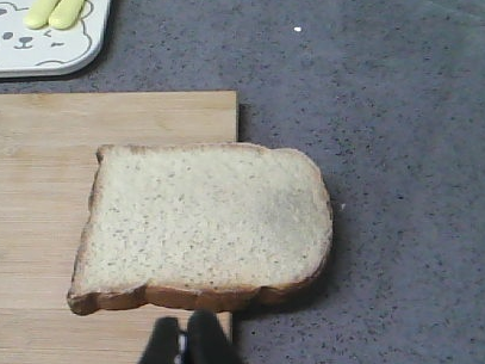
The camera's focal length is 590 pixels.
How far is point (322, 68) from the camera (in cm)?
44.3
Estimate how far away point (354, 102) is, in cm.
41.6
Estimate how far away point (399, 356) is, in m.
0.298
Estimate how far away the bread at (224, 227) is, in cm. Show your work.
Real span ≈ 13.6 cm
Edge pixels: (83, 230), (331, 225)
Span in the image = sqrt((331 - 83)^2 + (230 - 225)^2) = 248 px
Depth = focal length * real span / span in the image = 590 * 13.6 / 248 = 32.4 cm
